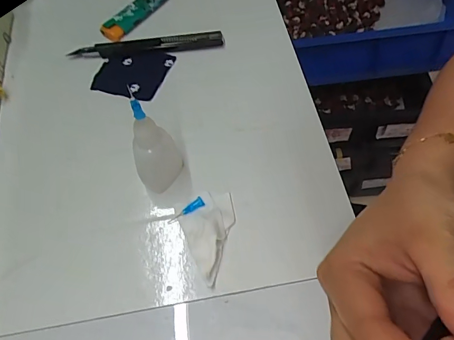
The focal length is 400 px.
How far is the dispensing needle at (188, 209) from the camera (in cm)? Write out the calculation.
Opposite edges: (167, 222), (205, 203)
Real size parallel to the image plane ≈ 3.1 cm
Size in the image = sqrt((205 - 167)^2 + (222 - 203)^2) = 42 px
Depth = focal length * real size / size in the image = 400 * 3.1 / 42 = 29.5 cm
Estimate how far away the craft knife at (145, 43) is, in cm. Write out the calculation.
Opposite edges: (66, 55), (224, 38)
Real size parallel to the image plane ≈ 15.3 cm
Size in the image = sqrt((224 - 66)^2 + (55 - 38)^2) = 159 px
Depth = focal length * real size / size in the image = 400 * 15.3 / 159 = 38.5 cm
